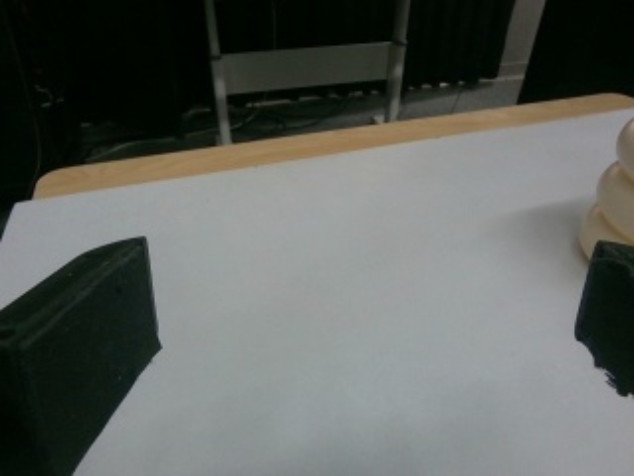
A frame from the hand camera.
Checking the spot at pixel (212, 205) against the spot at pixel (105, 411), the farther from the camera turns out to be the spot at pixel (212, 205).
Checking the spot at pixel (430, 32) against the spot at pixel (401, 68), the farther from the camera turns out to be the spot at pixel (430, 32).
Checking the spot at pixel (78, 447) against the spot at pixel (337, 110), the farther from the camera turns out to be the spot at pixel (337, 110).
